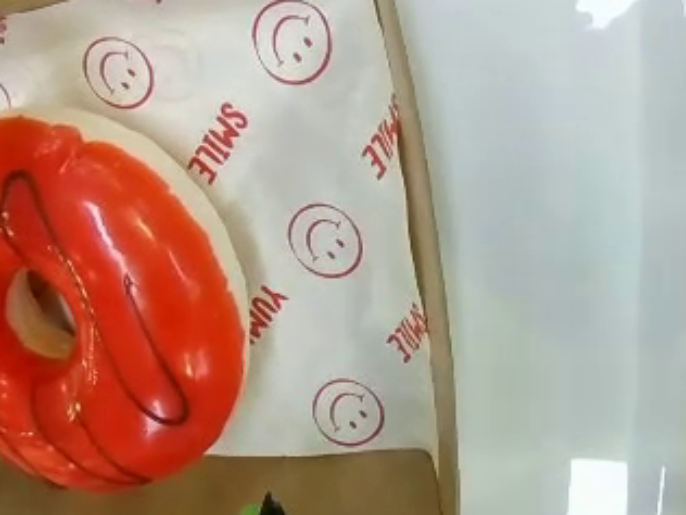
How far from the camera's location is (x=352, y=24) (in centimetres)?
15.4

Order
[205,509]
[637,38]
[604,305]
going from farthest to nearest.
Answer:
[205,509] → [604,305] → [637,38]

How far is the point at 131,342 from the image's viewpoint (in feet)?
0.509

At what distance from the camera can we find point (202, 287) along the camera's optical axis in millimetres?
156

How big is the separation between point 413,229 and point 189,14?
6.6cm

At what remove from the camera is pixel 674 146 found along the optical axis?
0.147 metres

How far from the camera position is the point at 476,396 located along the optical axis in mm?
179

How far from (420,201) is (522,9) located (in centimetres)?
4.3

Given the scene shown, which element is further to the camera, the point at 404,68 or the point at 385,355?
the point at 385,355

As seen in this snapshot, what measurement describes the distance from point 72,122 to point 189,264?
0.039 meters

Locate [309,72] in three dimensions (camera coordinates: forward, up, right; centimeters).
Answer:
(15.9, 3.8, -0.7)

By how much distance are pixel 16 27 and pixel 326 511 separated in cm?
13.4

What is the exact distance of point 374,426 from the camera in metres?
0.188

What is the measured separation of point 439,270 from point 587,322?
35 mm

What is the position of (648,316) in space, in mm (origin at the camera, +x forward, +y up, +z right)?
(162, -13, 66)

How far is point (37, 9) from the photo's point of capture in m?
0.159

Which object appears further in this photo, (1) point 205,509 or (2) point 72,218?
(1) point 205,509

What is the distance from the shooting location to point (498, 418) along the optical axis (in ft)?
0.589

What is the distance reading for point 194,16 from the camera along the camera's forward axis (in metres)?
0.160

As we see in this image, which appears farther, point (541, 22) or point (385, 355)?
point (385, 355)

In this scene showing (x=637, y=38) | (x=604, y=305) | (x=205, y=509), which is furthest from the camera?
(x=205, y=509)

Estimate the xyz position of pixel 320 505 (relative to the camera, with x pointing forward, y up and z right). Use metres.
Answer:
(0.183, -0.059, -0.006)

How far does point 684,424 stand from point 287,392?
0.311ft
